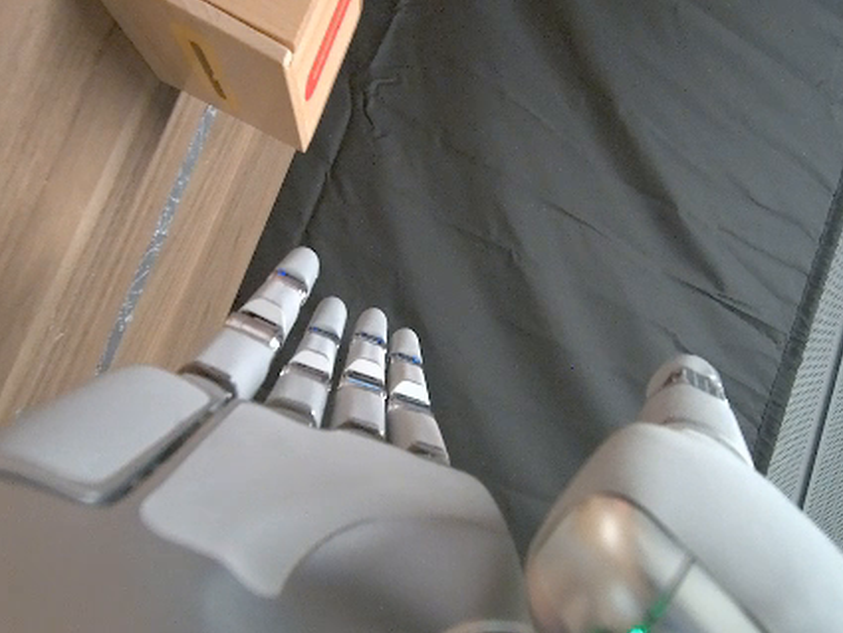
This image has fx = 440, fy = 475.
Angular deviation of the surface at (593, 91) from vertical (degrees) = 1°
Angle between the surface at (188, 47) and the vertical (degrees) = 0°
